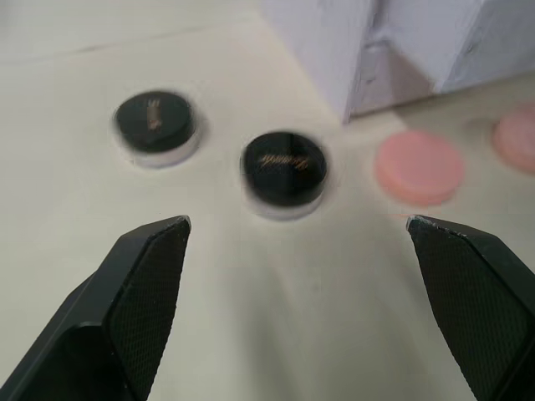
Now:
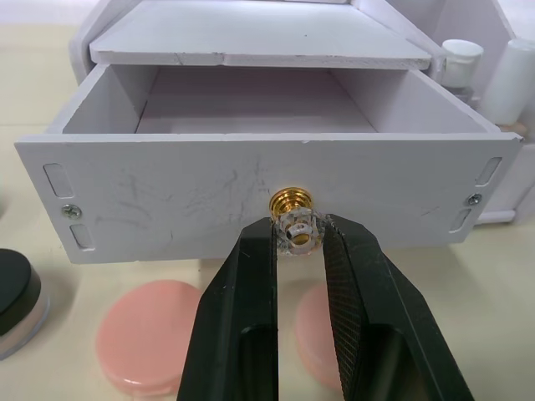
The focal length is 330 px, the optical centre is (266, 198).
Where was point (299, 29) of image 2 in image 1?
out of view
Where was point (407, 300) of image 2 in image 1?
on the gripper
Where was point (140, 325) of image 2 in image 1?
[413, 160]
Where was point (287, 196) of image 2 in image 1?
out of view
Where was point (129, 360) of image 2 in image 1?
[424, 180]
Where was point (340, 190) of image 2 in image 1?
out of view
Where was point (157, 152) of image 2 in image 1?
out of view
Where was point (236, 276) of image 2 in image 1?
on the gripper
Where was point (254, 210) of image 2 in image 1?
out of view
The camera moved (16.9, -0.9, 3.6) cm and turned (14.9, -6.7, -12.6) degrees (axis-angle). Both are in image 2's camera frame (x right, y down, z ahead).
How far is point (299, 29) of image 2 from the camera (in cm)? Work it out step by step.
Match in image 1: out of view, so can't triangulate
Estimated depth ≈ 17.9 cm
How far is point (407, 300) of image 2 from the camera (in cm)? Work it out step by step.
Match in image 1: it moves with the camera, so can't triangulate
Estimated depth ≈ 6.2 cm
